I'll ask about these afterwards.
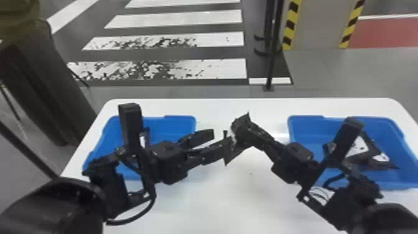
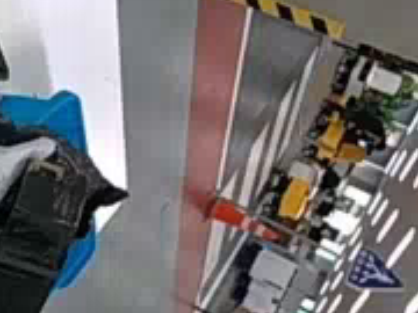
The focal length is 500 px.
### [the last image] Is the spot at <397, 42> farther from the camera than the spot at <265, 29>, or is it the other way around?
The spot at <265, 29>

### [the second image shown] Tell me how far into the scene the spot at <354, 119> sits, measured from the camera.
Approx. 9.60 meters

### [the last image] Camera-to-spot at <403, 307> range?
Approx. 5.90 meters

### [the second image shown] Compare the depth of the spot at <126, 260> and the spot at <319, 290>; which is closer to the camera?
The spot at <126, 260>

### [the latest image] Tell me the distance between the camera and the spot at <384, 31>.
Approx. 2.43 meters

